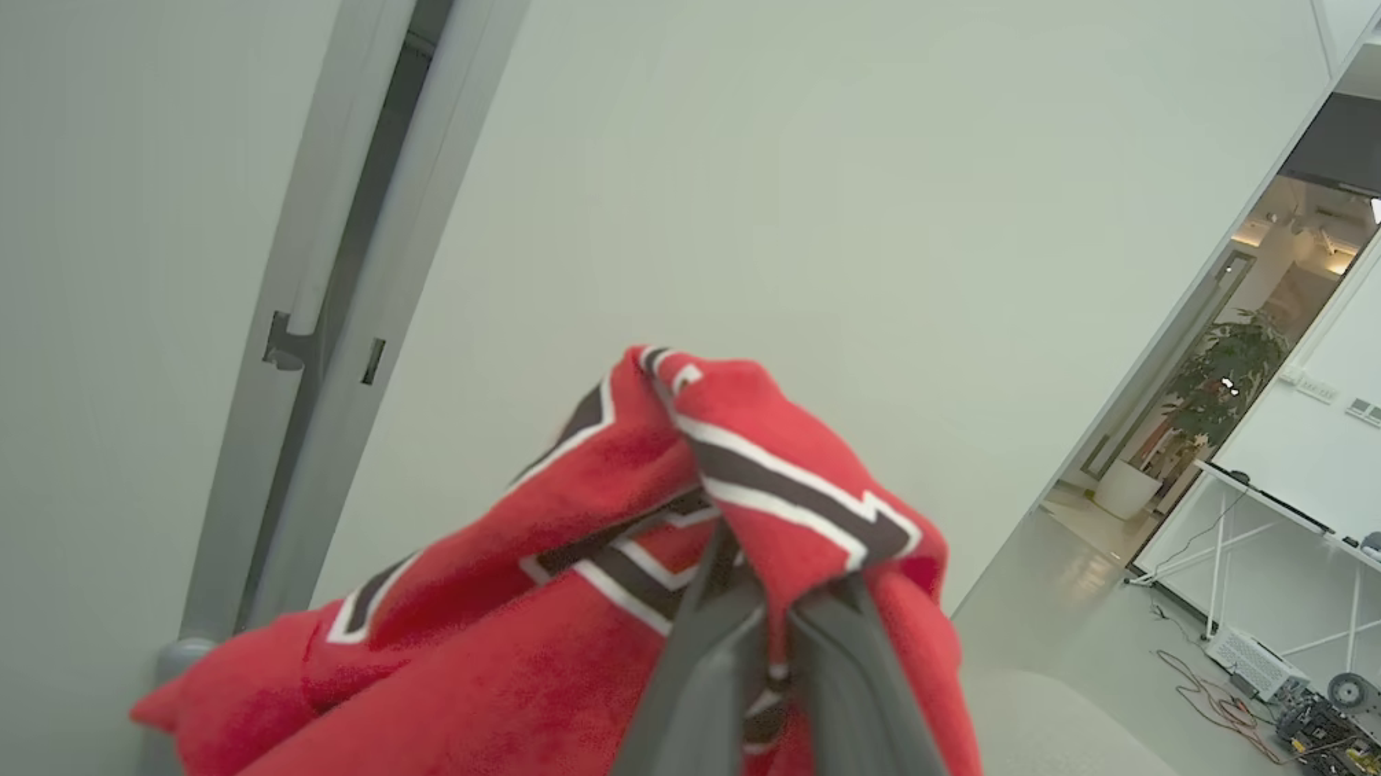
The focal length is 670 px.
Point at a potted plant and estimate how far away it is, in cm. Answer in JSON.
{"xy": [1220, 378], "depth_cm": 383.7}
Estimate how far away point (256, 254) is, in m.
0.40
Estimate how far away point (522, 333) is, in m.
0.51
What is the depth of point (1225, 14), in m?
0.67
